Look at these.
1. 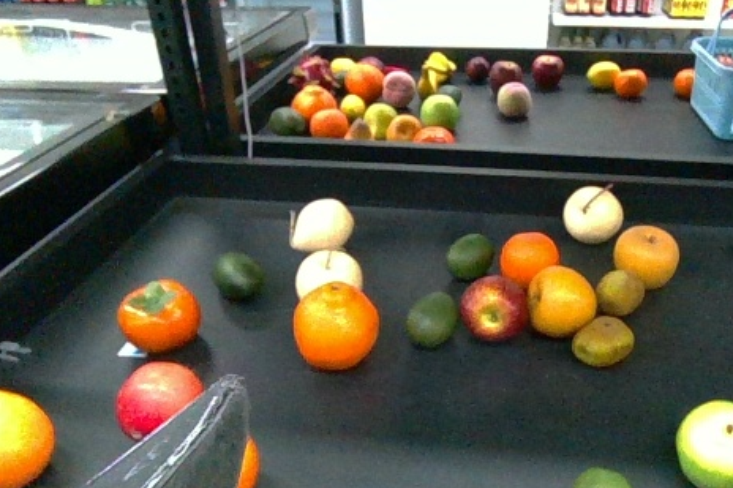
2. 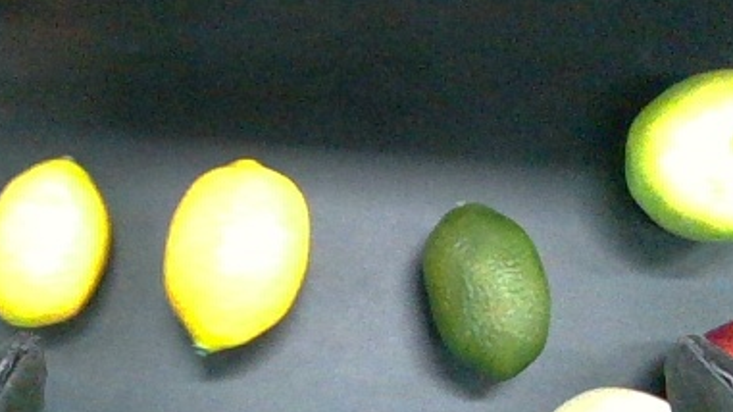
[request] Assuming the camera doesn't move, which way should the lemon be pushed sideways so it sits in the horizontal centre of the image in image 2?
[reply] right
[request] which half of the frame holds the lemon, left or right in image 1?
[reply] right
